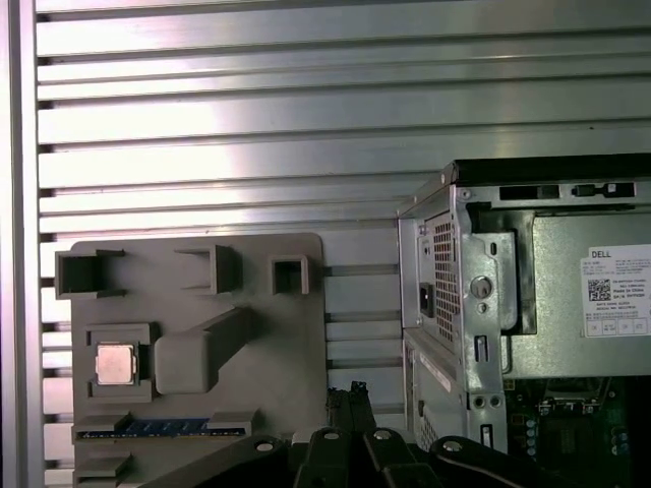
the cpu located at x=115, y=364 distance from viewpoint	330mm
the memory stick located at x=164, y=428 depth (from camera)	325mm
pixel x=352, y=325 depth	347mm
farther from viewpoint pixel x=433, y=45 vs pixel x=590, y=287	Pixel x=433, y=45
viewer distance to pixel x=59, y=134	359mm
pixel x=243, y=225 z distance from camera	352mm
